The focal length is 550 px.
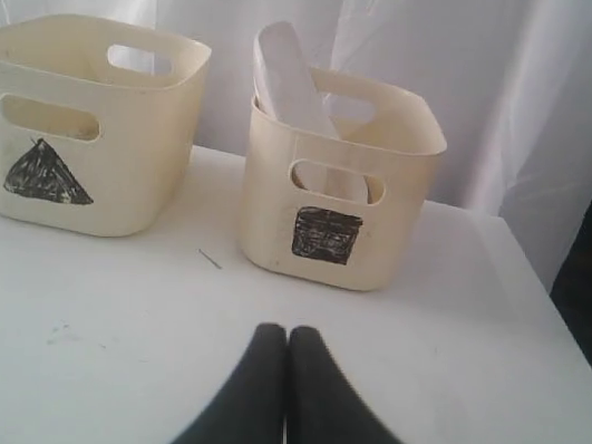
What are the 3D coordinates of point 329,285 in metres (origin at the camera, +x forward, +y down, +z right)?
(0.534, 0.061, 0.032)

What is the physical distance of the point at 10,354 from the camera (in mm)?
374

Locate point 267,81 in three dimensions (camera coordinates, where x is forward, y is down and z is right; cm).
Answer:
(47.6, -12.2, -2.5)

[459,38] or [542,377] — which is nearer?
[542,377]

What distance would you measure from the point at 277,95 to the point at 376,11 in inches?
12.18

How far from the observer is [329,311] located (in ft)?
1.623

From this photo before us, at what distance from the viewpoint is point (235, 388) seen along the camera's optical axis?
3.49 inches

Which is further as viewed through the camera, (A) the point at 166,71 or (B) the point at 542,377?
(A) the point at 166,71

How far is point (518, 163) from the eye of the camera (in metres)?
0.812

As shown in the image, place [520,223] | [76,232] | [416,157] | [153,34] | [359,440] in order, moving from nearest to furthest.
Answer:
[359,440], [416,157], [76,232], [153,34], [520,223]

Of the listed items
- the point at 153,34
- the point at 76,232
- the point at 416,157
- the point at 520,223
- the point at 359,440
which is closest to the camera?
the point at 359,440

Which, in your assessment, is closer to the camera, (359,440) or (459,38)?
(359,440)

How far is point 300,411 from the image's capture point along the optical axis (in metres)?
0.087

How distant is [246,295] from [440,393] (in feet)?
0.590

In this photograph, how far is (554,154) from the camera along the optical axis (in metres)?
0.804

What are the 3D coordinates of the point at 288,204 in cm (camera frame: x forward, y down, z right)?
(48.5, -1.5, -0.7)

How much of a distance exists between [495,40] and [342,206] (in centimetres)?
41.4

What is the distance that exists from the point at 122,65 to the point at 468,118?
18.77 inches

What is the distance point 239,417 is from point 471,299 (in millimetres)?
523

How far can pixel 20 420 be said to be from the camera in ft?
1.079

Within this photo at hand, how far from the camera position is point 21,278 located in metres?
0.449

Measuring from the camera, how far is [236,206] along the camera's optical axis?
0.645 metres

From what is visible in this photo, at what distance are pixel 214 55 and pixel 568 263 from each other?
0.687 meters
